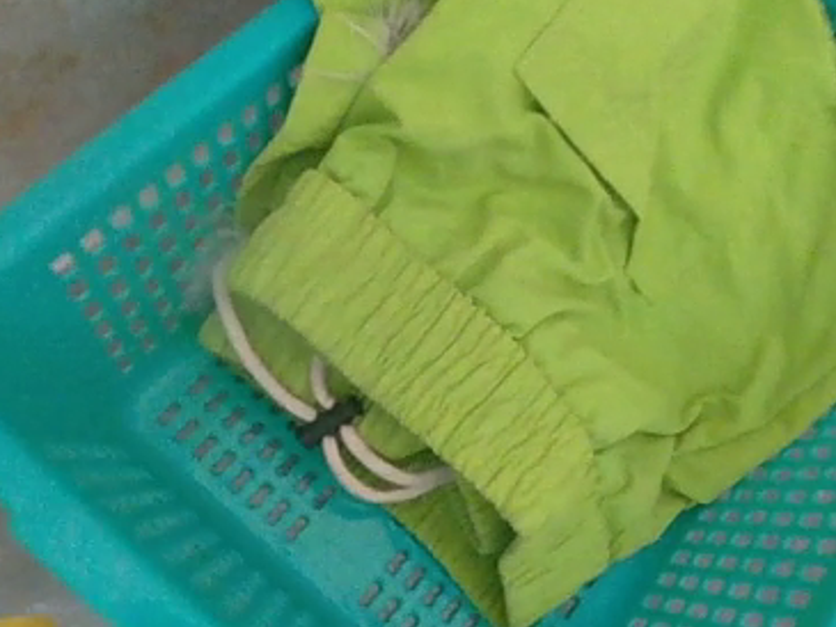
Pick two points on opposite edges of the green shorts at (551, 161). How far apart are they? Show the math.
True span: about 26.9 cm
Endpoints: (203, 338), (828, 21)
Apparent span = sqrt((828 - 203)^2 + (338 - 21)^2) = 701 px
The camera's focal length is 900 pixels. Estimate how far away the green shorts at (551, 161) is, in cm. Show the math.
Depth = focal length * true span / apparent span = 900 * 26.9 / 701 = 34.5 cm
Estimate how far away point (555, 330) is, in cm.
31.5
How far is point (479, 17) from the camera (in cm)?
28.4
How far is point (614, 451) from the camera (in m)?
0.334
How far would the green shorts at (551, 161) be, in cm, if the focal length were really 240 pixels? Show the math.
Depth = focal length * true span / apparent span = 240 * 26.9 / 701 = 9.2 cm
